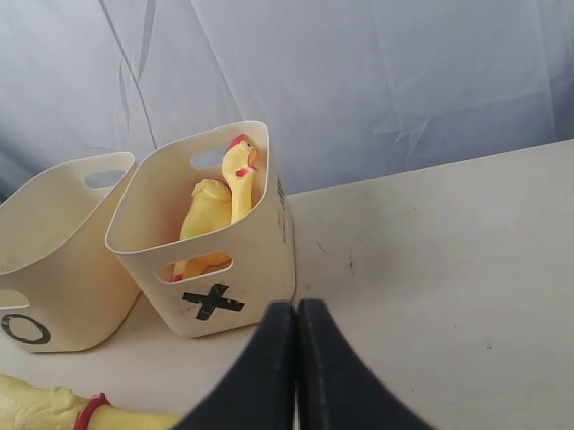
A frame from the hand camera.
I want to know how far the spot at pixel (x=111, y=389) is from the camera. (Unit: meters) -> about 0.55 meters
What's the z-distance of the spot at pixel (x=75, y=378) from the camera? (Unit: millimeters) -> about 582 millimeters
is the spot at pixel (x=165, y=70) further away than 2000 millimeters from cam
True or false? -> false
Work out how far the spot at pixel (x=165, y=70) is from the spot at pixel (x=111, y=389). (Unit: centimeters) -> about 50 centimeters
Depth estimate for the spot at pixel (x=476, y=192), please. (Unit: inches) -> about 25 inches
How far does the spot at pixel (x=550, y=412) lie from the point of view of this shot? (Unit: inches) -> about 15 inches
